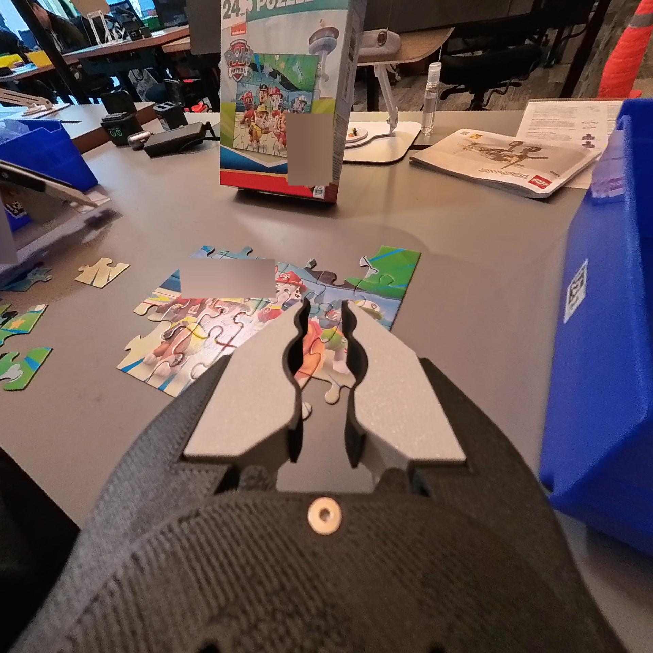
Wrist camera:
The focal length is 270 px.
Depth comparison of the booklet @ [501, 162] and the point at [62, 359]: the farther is the booklet @ [501, 162].
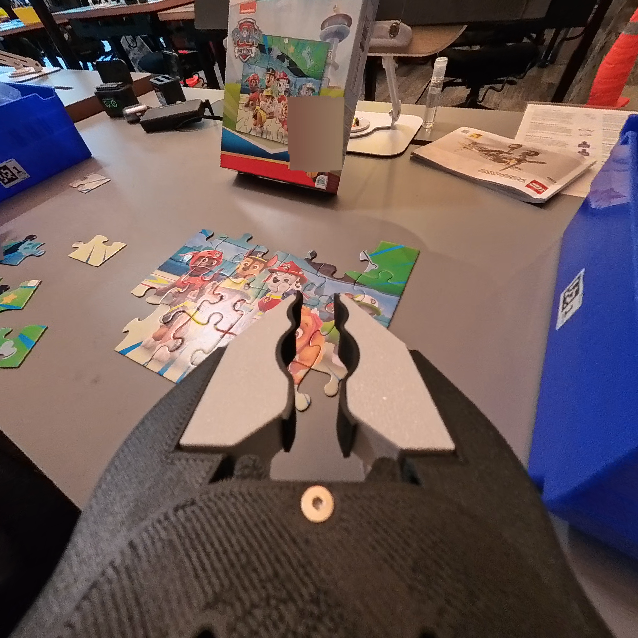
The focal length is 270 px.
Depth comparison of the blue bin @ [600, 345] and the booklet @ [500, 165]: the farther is the booklet.
